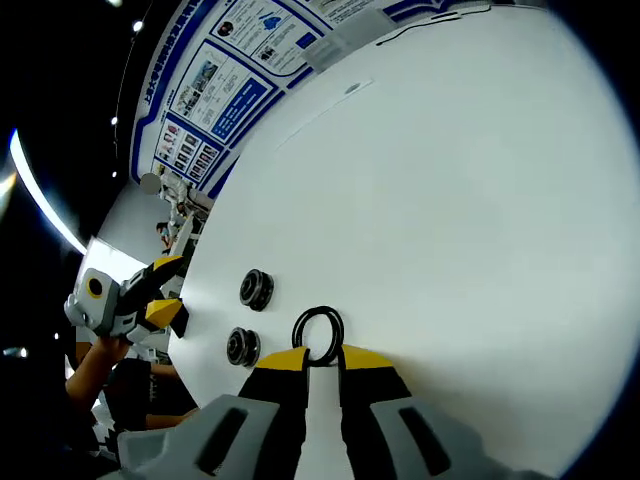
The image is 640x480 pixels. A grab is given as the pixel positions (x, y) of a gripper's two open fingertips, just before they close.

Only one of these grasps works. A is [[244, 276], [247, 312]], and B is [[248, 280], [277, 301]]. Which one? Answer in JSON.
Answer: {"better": "B", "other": "slips"}

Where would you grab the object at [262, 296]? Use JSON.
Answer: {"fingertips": [[250, 318], [269, 264]]}

